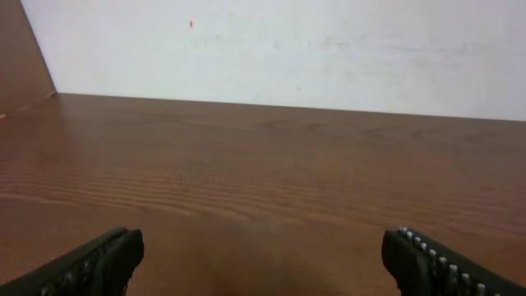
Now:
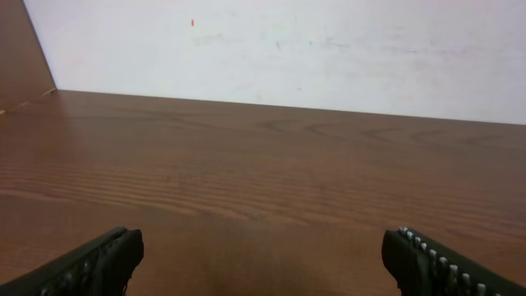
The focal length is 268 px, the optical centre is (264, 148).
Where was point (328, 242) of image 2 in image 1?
[329, 242]
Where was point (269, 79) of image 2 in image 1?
[268, 79]
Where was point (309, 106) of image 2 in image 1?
[308, 106]
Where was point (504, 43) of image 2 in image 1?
[503, 39]
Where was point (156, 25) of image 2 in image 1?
[155, 26]
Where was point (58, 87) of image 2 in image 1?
[58, 90]
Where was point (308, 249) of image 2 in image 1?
[309, 249]
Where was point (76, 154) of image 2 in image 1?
[76, 157]
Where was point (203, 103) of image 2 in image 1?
[203, 104]
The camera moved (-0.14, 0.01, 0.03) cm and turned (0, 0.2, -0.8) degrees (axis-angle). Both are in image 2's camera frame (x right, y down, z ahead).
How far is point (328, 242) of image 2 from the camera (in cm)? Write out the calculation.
Same point in image 1: (329, 242)
Lens distortion: small
Without the rotation = (329, 242) rotated by (0, -0.2, 0.8) degrees = (327, 243)
Shift in x = 327 - 328 = -1 px, too small to triangulate
Depth by eye ≈ 29.8 cm
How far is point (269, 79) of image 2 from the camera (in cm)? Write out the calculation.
Same point in image 1: (268, 79)
Lens distortion: small
Without the rotation = (268, 79) rotated by (0, -0.2, 0.8) degrees = (268, 79)
Shift in x = 268 - 269 = -1 px, too small to triangulate
Depth by eye ≈ 58.4 cm
